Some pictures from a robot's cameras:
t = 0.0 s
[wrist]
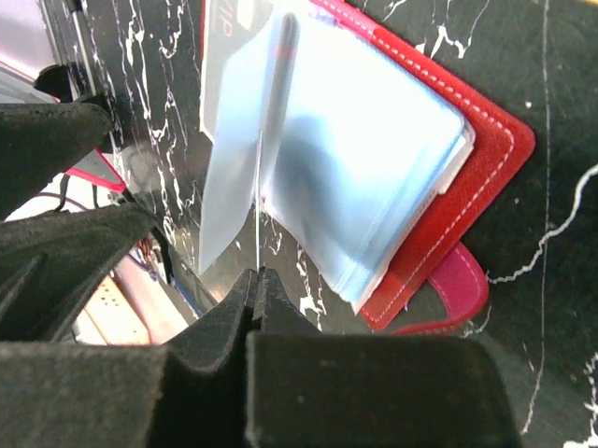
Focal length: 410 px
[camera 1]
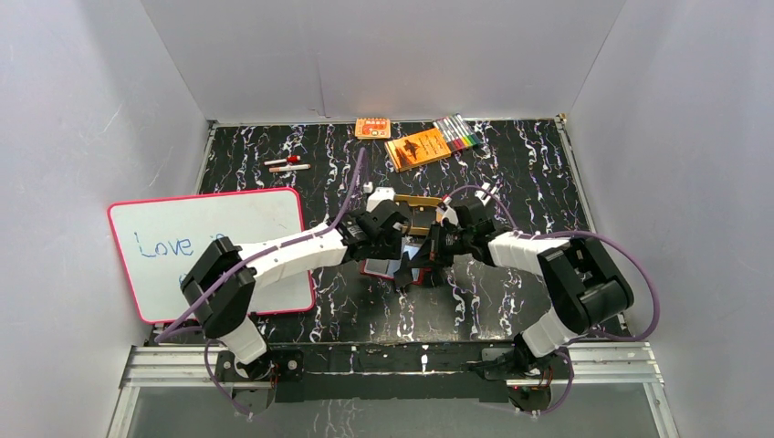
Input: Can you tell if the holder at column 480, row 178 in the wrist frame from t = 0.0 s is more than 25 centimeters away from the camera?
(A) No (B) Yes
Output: A
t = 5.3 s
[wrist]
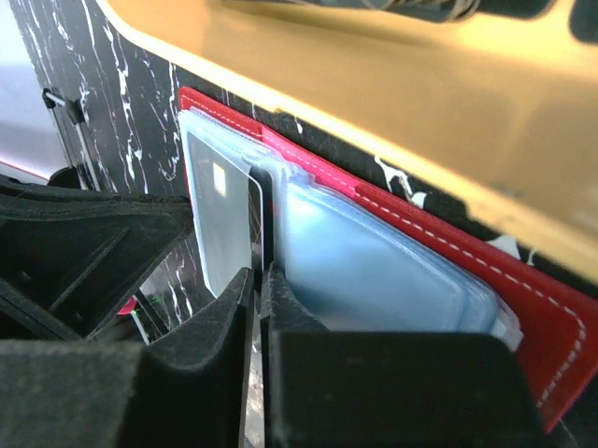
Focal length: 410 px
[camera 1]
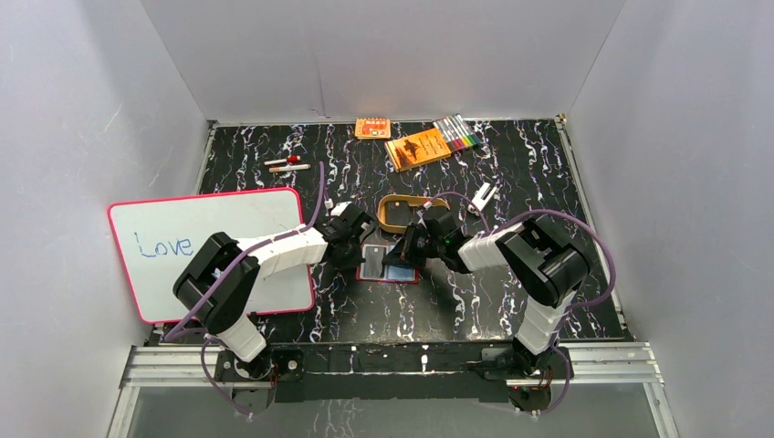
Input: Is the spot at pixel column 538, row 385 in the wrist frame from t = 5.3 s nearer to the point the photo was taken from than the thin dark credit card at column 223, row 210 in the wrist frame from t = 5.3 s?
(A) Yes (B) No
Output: A
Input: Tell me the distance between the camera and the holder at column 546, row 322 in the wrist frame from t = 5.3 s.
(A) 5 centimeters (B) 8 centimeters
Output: B
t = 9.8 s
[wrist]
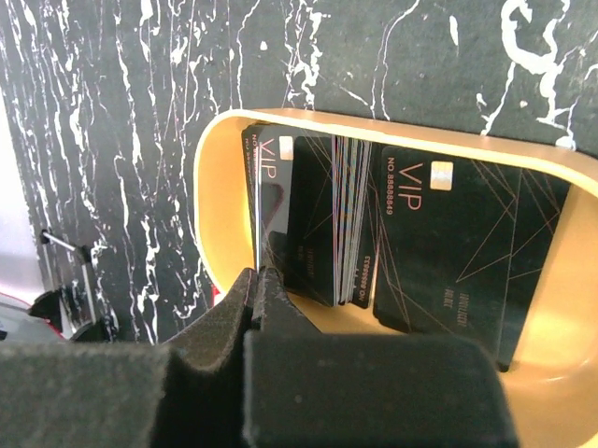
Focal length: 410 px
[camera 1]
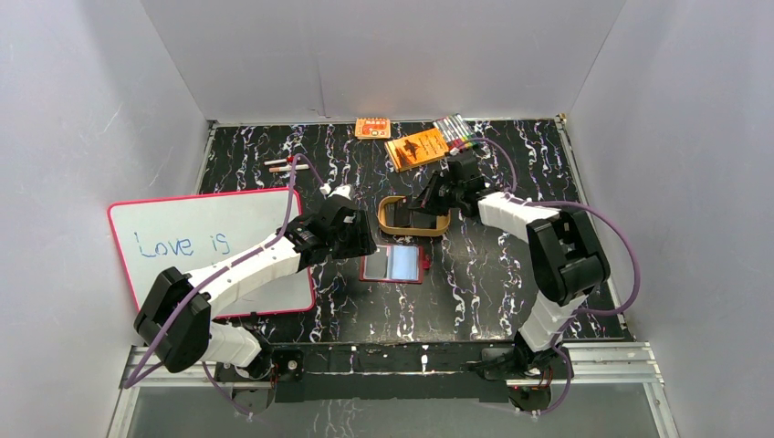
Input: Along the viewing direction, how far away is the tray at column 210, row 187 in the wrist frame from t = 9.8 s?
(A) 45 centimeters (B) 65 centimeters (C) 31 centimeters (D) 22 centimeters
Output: D
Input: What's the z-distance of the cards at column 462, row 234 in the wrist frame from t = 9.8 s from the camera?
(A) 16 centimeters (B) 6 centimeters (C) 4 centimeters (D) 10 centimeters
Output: A
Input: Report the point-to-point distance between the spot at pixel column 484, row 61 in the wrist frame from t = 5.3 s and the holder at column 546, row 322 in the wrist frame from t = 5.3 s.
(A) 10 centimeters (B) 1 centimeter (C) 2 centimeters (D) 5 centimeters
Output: D
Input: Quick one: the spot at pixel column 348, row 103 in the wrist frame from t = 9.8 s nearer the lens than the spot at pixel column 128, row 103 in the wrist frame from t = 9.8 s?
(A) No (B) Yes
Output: B
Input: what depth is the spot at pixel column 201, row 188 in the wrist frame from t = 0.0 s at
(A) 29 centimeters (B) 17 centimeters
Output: A
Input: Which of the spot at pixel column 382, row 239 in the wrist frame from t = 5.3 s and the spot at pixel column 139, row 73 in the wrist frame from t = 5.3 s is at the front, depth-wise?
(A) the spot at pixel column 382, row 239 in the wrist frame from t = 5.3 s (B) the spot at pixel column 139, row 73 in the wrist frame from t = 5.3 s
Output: A
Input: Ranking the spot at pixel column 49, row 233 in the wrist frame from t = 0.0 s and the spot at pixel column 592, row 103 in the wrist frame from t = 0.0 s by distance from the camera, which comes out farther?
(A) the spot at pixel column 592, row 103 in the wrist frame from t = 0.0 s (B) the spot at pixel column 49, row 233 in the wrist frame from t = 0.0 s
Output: B
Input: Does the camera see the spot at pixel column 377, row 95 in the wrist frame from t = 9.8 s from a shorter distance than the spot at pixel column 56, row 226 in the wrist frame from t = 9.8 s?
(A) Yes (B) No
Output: A
